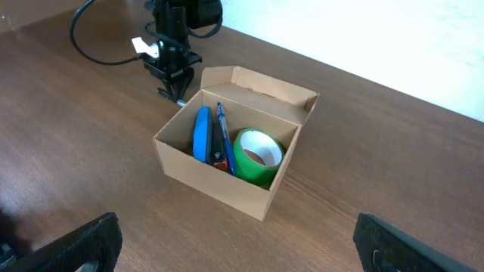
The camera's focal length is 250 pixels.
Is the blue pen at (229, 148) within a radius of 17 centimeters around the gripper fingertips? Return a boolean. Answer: False
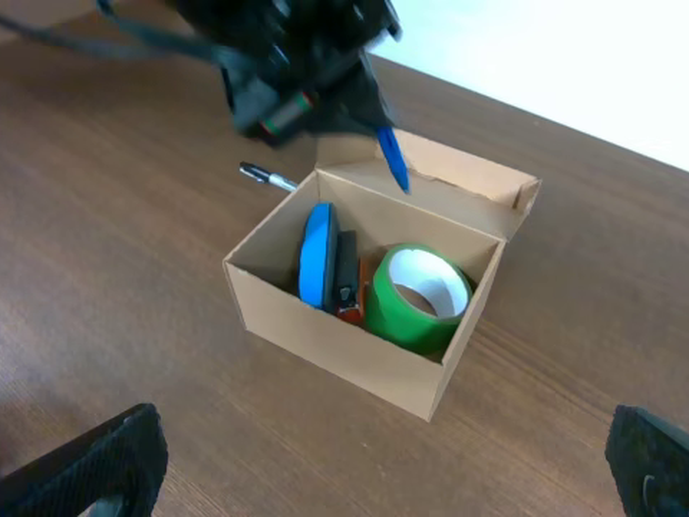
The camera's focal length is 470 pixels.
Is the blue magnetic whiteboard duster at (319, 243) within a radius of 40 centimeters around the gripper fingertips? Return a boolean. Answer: True
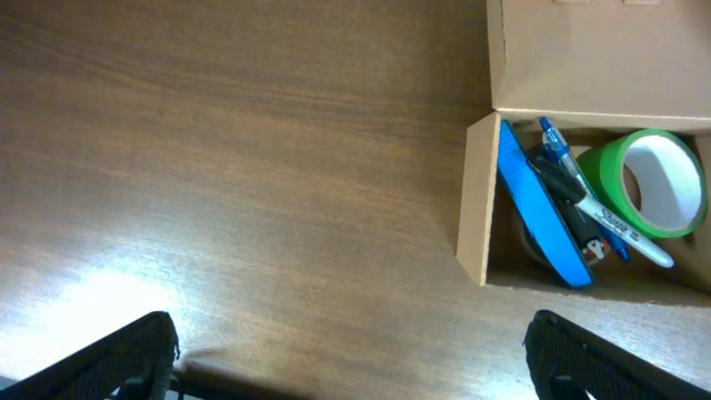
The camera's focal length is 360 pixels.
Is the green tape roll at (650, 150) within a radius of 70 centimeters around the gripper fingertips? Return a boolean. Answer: True
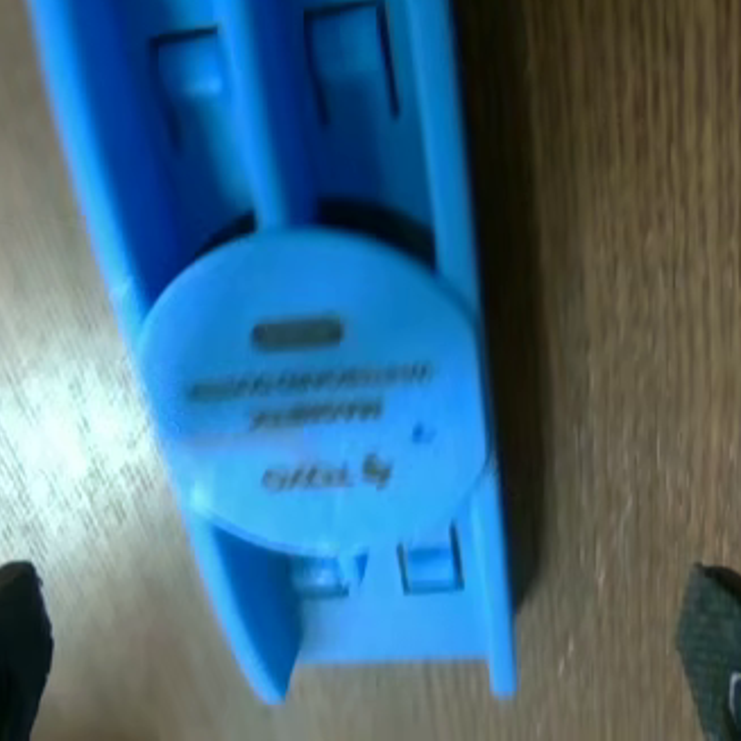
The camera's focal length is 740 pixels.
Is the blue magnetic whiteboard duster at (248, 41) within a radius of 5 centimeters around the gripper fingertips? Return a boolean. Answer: False
